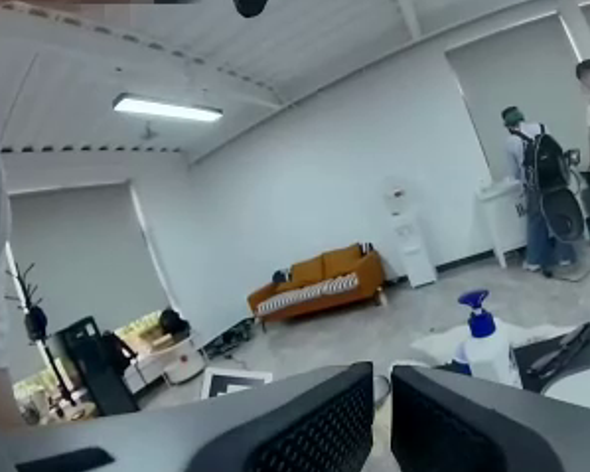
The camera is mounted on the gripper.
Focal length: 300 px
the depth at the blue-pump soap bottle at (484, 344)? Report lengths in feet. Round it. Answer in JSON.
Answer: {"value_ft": 1}
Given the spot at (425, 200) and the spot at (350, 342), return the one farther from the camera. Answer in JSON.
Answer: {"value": "spot at (425, 200)"}
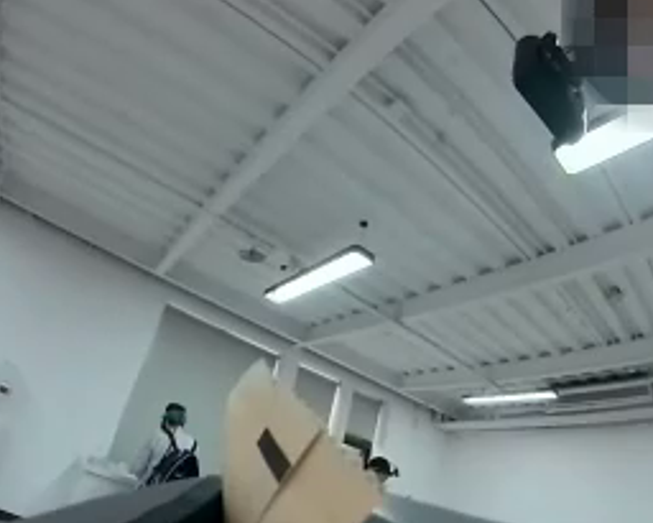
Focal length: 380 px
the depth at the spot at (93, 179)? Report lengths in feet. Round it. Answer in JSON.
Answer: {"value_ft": 9}
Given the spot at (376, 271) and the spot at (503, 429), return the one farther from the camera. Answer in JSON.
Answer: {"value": "spot at (503, 429)"}
